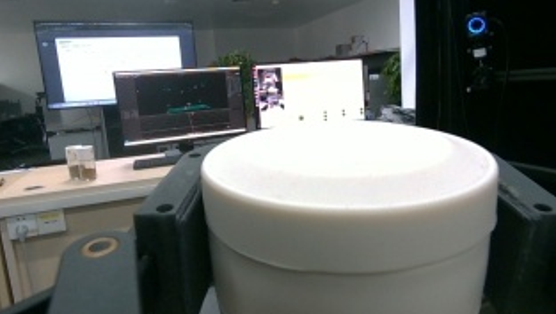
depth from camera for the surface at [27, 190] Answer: About 1354 mm from the camera.
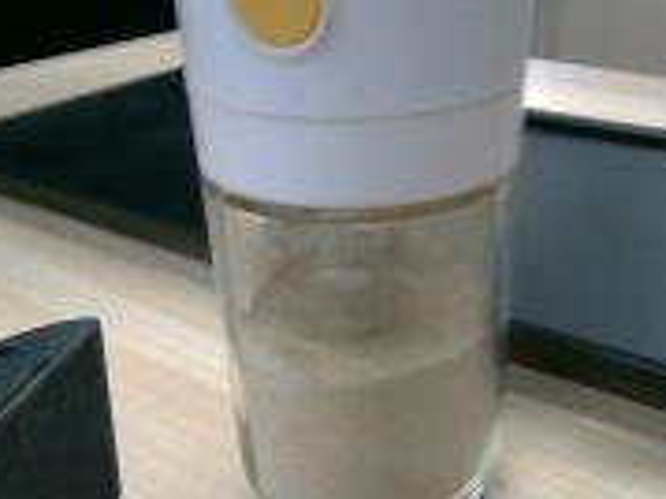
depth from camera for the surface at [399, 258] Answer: About 139 mm from the camera.
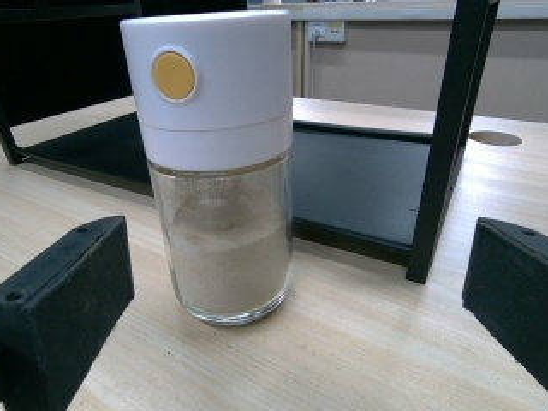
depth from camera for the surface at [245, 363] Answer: About 160 mm from the camera.
